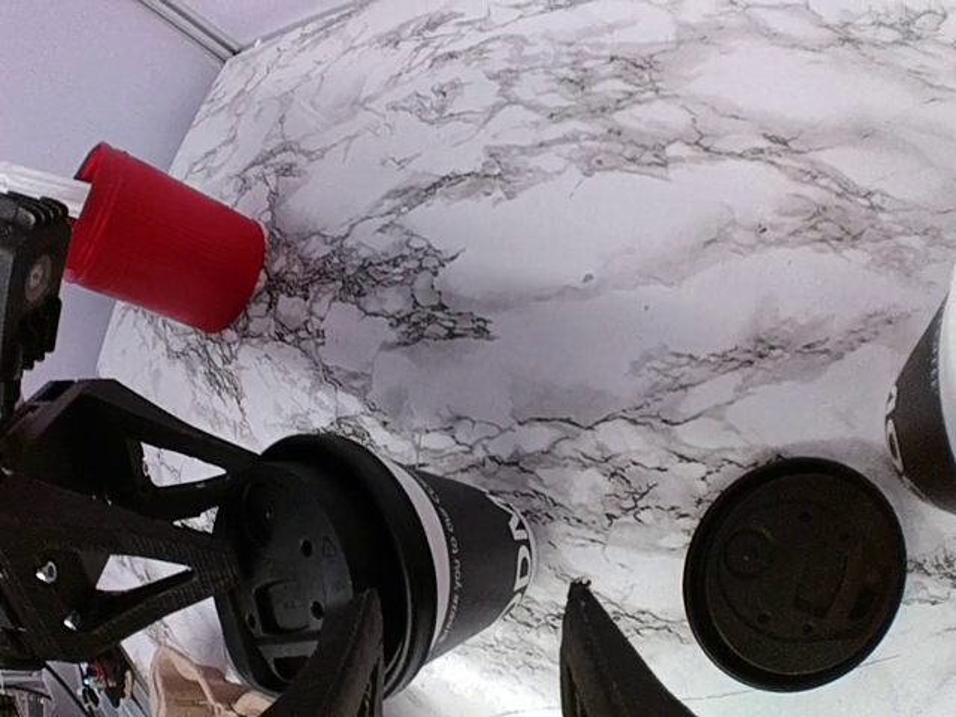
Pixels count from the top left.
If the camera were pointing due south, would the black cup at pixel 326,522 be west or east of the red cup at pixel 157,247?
West
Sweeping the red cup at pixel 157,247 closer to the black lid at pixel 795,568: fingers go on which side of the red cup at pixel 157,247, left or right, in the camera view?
Left
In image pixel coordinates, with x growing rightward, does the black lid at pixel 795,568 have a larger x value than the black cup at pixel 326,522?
Yes
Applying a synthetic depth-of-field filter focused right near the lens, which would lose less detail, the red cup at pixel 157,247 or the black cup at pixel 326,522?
The black cup
